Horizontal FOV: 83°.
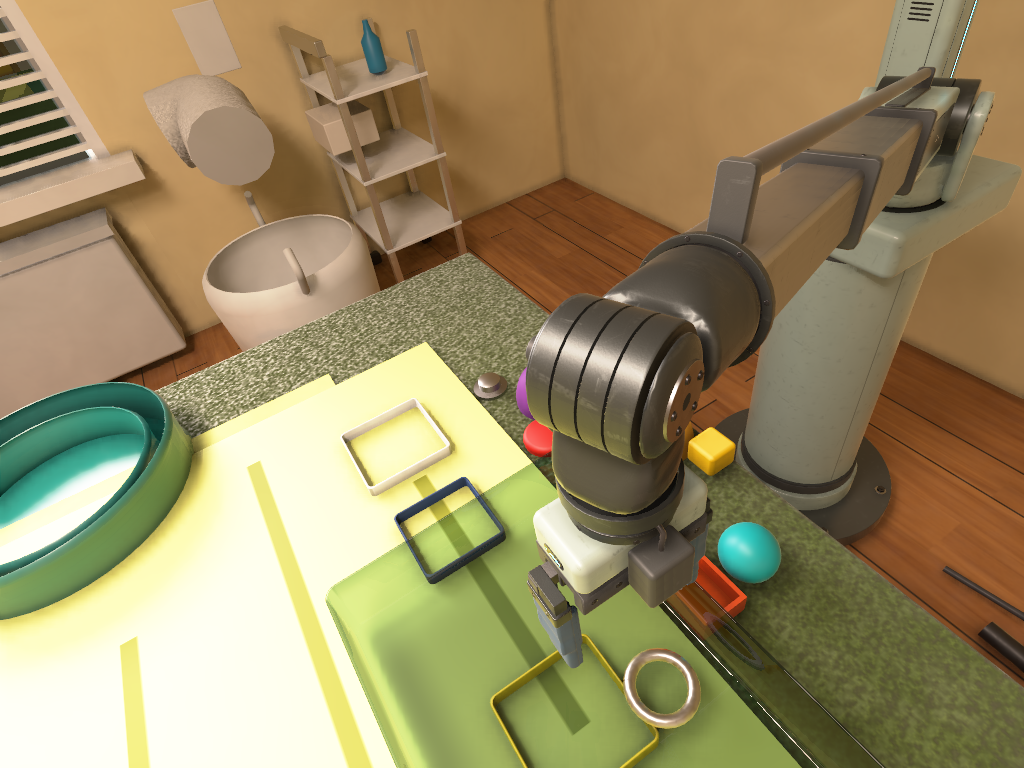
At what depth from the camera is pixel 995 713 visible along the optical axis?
0.533 m

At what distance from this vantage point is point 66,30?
1952 mm

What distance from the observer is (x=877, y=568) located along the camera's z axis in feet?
4.689

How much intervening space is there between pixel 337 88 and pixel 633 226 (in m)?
1.450

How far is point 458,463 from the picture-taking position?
32.80 inches

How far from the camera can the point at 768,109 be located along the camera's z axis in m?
2.015

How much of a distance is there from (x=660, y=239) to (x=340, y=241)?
1424mm

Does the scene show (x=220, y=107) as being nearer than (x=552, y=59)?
Yes

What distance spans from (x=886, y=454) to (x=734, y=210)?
5.448 feet

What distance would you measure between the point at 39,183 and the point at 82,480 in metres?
1.741

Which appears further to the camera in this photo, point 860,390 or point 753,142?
point 753,142

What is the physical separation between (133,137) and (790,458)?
8.216ft

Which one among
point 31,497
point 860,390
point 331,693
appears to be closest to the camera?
point 331,693

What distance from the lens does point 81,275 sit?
7.121 ft

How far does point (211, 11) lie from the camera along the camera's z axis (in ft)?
6.957

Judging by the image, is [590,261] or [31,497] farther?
[590,261]

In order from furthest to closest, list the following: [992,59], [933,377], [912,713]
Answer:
[933,377] > [992,59] > [912,713]

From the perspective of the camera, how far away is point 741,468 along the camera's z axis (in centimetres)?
76.9

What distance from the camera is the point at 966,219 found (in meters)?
1.023

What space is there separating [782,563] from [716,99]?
2.030 meters

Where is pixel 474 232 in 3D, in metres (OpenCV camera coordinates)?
(-0.193, -0.781, 3.005)

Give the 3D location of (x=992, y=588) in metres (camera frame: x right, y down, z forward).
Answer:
(1.116, 0.475, 1.355)

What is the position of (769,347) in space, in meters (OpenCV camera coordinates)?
(0.581, -0.082, 1.317)
